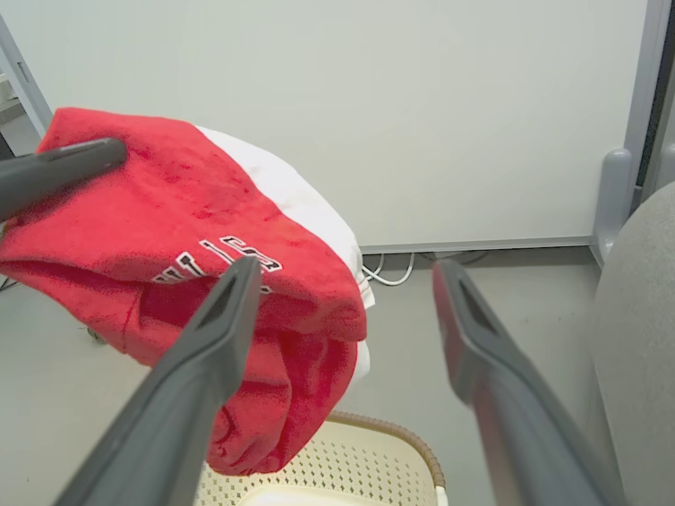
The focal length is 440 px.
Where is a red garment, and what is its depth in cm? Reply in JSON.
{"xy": [124, 244], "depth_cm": 14.5}
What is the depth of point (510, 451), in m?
0.065
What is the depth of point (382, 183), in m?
0.765
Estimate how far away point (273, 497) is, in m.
0.554
